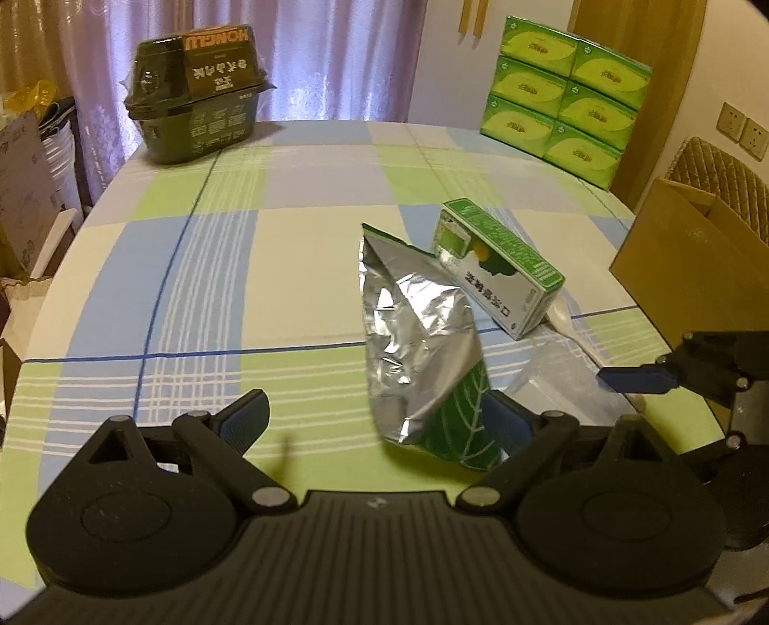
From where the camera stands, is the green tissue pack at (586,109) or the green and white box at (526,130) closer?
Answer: Comparing the green tissue pack at (586,109) and the green and white box at (526,130), the smaller distance from the camera belongs to the green tissue pack.
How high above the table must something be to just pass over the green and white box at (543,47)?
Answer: Measured up from the table, the highest point of the green and white box at (543,47) is at 0.229 metres.
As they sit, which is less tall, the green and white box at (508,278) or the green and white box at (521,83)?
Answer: The one that's less tall is the green and white box at (508,278).
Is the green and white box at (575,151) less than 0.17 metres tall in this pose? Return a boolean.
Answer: True
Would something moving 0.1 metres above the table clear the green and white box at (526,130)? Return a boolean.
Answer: True
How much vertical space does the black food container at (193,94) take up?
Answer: The black food container at (193,94) stands 0.165 metres high.
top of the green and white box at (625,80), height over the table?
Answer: The top of the green and white box at (625,80) is 0.235 metres above the table.
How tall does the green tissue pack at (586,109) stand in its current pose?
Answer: As it sits, the green tissue pack at (586,109) is 0.150 metres tall.
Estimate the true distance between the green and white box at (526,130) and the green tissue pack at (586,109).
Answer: The distance of the green and white box at (526,130) from the green tissue pack at (586,109) is about 0.119 metres.
